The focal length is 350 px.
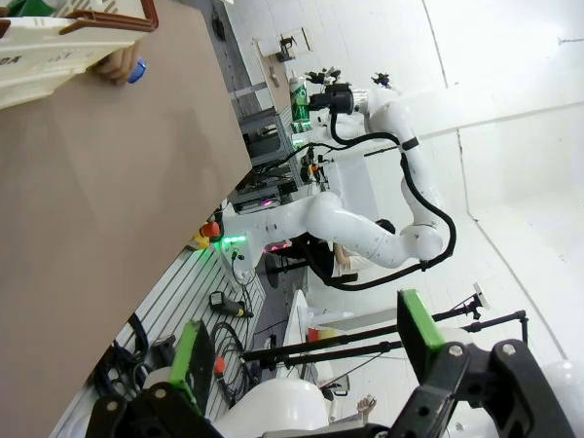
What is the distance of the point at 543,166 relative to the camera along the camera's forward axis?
3860 millimetres

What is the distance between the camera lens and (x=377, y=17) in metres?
3.618

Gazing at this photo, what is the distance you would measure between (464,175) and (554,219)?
132.4cm

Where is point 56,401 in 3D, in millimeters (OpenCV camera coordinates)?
(-276, 214, 308)

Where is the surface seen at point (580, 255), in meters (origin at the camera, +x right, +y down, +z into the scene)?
(2.990, 0.375, 2.759)

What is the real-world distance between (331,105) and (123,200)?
72.6 centimetres

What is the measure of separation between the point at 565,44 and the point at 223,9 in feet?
14.655

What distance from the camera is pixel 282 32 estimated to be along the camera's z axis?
3899mm

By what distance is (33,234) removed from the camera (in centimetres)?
34.6

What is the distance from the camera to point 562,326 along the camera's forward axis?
224.8 centimetres

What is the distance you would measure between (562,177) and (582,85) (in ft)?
4.386

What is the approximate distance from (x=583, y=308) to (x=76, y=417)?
11.360 feet

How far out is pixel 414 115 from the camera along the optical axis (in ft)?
13.202

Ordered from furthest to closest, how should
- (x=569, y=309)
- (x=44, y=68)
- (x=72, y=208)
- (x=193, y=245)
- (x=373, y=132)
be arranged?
(x=569, y=309)
(x=373, y=132)
(x=193, y=245)
(x=72, y=208)
(x=44, y=68)

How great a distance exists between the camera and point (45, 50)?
0.753 ft

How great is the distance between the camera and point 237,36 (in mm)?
4002

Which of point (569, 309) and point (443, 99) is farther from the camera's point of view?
point (443, 99)

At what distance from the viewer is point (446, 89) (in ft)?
12.485

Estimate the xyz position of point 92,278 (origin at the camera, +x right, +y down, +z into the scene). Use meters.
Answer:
(-0.277, 0.083, 0.432)

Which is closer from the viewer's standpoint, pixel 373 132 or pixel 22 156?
pixel 22 156

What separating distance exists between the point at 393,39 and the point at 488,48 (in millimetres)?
1199

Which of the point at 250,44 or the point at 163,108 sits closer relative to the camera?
the point at 163,108

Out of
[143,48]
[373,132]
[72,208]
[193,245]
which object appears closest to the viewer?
[72,208]
